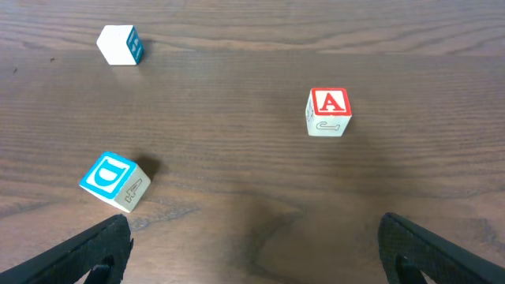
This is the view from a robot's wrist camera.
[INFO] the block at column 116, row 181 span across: 4 cm
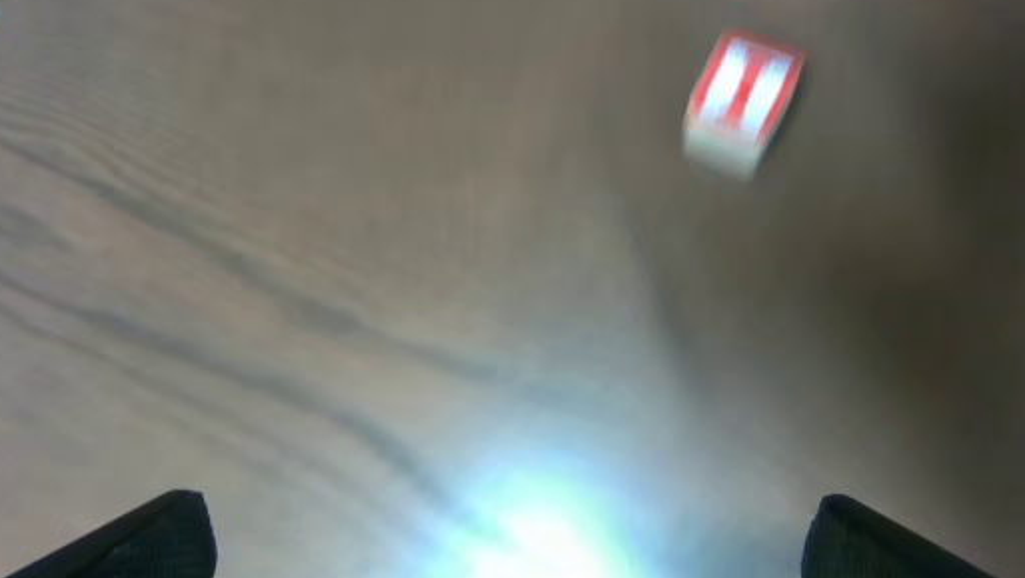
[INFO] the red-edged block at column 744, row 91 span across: 3 cm
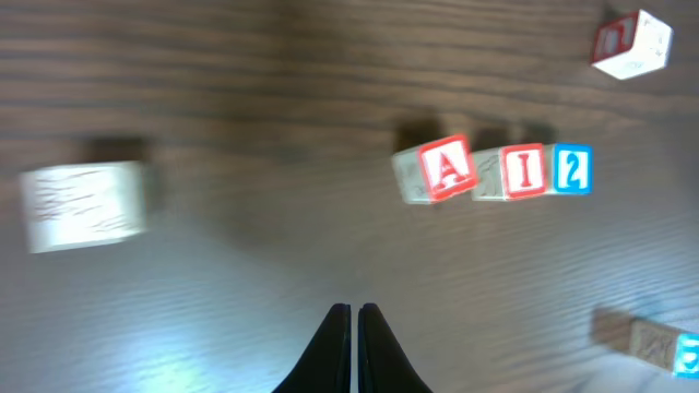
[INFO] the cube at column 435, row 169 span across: 4 cm
